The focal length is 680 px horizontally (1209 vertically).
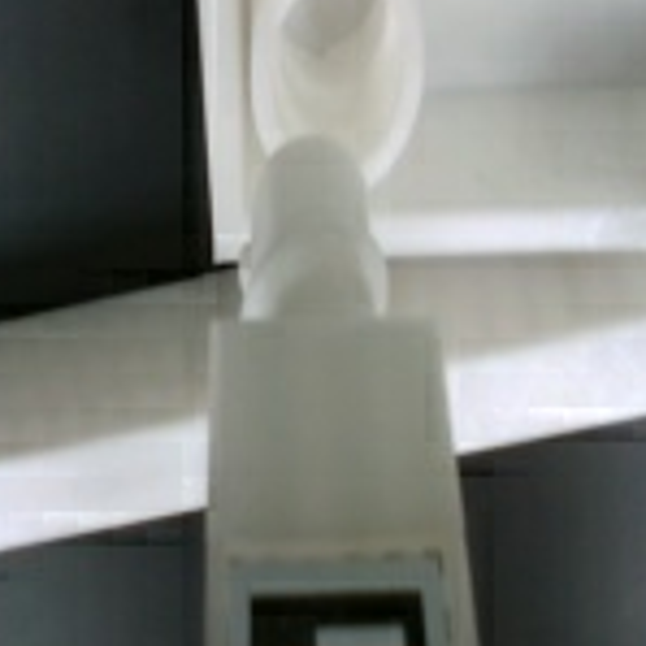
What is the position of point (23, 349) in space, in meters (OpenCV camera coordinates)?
(-0.080, 0.004, 0.180)

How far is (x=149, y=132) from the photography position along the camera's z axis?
0.549 feet

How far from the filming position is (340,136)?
141 millimetres

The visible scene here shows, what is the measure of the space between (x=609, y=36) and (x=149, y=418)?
11.9 cm

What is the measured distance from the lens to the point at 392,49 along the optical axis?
5.31 inches

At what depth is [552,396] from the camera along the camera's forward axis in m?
0.170

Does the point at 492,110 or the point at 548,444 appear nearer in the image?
the point at 492,110

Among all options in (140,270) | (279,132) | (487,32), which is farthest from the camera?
(140,270)

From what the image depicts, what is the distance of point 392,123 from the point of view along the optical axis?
13.5 cm

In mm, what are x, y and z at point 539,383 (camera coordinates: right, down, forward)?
(52, 8, 168)

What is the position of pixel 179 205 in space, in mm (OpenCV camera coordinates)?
(-37, -17, 176)

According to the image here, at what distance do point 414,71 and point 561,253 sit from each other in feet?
0.194

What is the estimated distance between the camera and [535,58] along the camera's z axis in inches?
6.34

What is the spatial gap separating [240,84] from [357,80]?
2.6 centimetres

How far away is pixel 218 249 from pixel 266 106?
0.023m

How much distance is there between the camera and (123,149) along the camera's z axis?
16.9cm

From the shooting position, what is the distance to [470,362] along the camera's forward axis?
165 mm

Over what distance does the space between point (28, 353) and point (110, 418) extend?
1.13 inches

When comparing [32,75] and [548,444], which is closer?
[32,75]

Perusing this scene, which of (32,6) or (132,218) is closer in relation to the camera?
(32,6)

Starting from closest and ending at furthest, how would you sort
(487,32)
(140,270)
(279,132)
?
(279,132) → (487,32) → (140,270)

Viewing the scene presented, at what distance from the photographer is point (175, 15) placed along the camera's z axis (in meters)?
0.155

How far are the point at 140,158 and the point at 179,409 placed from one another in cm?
3.7
